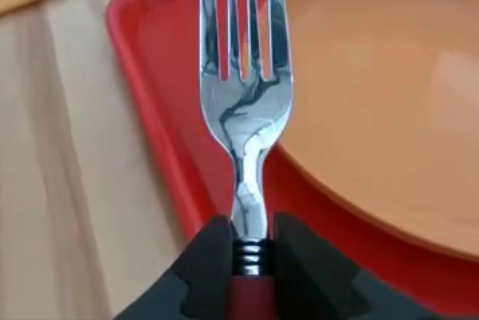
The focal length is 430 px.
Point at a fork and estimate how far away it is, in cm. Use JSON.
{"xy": [246, 97], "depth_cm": 11.7}
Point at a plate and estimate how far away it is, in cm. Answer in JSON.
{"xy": [458, 133], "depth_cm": 25.7}
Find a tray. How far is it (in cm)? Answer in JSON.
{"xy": [460, 288], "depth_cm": 20.1}
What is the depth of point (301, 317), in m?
0.072
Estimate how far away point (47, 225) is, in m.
0.226
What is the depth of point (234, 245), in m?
0.094
